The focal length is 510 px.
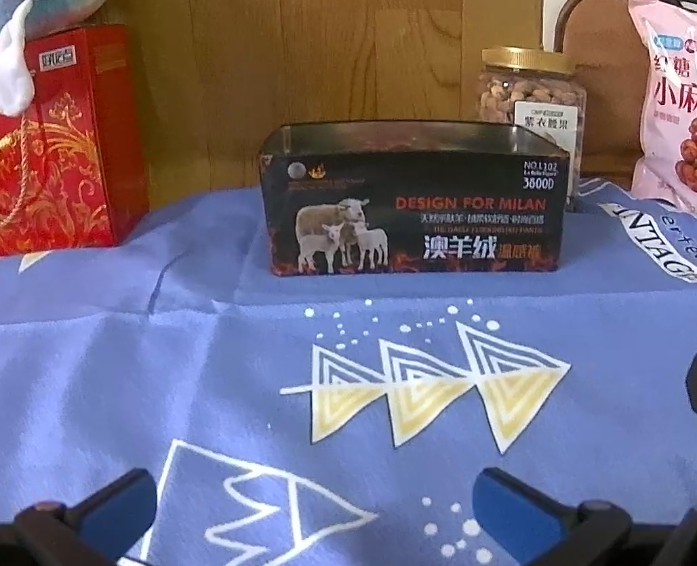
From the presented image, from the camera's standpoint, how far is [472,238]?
0.32 m

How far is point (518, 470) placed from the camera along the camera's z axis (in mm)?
189

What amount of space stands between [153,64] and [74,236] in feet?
0.63

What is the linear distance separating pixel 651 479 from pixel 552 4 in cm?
46.9

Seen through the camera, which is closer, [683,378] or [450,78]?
[683,378]

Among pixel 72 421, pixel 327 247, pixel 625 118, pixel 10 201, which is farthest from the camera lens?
pixel 625 118

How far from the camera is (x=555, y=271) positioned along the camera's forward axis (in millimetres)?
336

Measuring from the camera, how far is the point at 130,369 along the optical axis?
249 millimetres

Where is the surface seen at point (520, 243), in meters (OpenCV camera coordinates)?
(0.115, -0.029, 0.325)

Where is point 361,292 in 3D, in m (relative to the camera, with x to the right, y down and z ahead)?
(0.008, 0.006, 0.312)

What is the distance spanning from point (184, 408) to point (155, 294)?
0.366 feet

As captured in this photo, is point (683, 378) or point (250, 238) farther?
point (250, 238)

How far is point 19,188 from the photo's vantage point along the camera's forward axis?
1.204 ft

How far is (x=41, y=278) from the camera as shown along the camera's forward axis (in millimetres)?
342

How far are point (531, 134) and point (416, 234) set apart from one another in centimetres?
14.4

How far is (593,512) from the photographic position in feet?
0.27

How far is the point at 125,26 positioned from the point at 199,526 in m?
0.43

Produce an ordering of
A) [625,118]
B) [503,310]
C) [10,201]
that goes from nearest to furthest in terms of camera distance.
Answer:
1. [503,310]
2. [10,201]
3. [625,118]

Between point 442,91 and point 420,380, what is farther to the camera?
point 442,91

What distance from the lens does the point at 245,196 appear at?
0.46m

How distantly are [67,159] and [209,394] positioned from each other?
26.4 centimetres

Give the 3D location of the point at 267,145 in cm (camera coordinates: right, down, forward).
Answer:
(-5.6, -9.9, 34.9)

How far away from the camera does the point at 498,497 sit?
118 mm
